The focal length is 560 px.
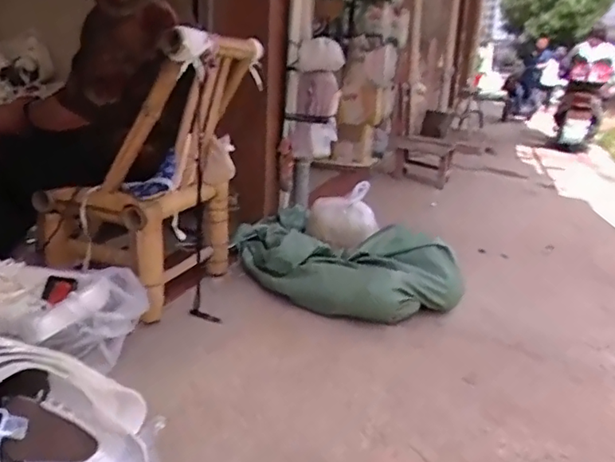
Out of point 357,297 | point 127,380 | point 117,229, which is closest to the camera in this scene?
point 127,380

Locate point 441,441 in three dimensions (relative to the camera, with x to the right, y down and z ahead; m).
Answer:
(0.279, 0.438, 1.173)

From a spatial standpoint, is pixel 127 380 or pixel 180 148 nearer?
pixel 127 380

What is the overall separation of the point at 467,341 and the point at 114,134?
1.120 meters

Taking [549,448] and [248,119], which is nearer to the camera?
[549,448]

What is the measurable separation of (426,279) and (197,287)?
0.644 m

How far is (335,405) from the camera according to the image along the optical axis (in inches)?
50.66

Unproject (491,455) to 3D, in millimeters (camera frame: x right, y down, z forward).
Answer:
(379, 461, 1159)

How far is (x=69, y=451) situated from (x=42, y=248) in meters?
0.894

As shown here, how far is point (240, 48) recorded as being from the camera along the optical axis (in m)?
1.470

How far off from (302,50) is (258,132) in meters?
0.328

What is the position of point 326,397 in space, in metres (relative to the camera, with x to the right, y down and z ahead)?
(0.043, 0.387, 1.309)

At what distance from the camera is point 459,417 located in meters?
1.274

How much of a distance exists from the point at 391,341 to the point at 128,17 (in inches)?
41.28

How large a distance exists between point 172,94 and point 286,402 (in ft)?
2.436

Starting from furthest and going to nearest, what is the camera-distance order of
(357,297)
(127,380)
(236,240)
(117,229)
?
(236,240), (357,297), (117,229), (127,380)

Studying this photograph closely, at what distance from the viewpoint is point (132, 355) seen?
128.9 cm

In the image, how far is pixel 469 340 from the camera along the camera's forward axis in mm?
1653

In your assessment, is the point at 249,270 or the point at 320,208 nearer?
the point at 249,270

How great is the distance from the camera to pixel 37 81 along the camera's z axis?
80.09 inches

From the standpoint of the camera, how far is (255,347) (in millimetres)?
1412

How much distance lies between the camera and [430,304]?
1639mm

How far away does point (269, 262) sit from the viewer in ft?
5.499
